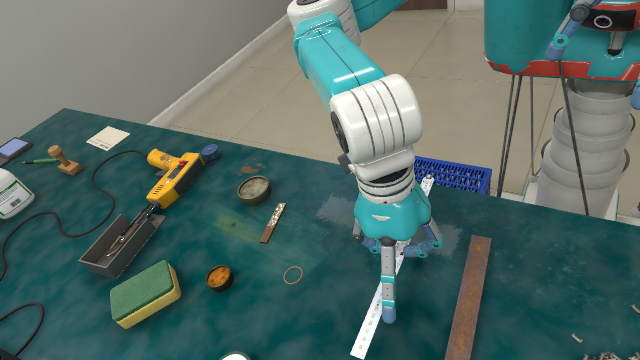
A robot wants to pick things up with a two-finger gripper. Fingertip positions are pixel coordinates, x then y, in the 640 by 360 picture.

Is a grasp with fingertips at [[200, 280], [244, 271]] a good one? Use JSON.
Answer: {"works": true}

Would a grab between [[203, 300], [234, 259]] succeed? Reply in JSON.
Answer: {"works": true}

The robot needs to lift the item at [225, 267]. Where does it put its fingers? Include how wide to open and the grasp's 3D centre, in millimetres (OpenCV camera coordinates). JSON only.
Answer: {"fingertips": [[204, 293], [237, 267]], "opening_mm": 61, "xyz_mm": [-153, 156, 595]}

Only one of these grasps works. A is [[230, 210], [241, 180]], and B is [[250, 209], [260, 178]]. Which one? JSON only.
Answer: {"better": "B", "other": "slips"}

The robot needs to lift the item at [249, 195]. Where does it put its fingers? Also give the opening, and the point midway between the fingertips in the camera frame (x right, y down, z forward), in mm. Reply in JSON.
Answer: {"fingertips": [[235, 203], [275, 183]], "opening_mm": 84, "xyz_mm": [-122, 25, 725]}

